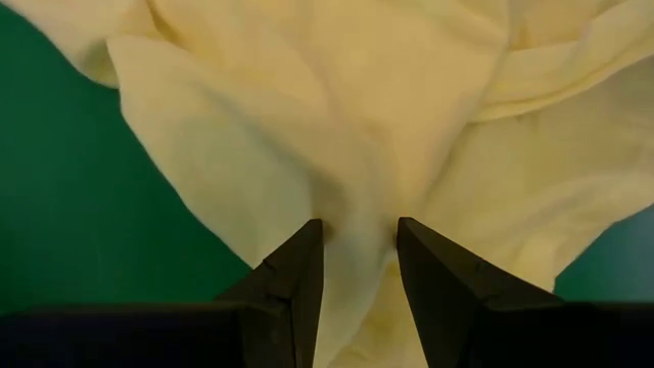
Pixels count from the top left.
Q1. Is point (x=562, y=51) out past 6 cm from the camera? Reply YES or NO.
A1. YES

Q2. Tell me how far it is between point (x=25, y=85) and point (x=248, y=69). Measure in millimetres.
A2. approx 82 mm

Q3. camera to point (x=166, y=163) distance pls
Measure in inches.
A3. That's 4.7 in.

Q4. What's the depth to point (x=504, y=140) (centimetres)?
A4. That's 14.7 cm.

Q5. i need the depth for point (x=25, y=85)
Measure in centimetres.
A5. Looks like 12.2 cm.

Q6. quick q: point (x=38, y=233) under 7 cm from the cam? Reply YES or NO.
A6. NO

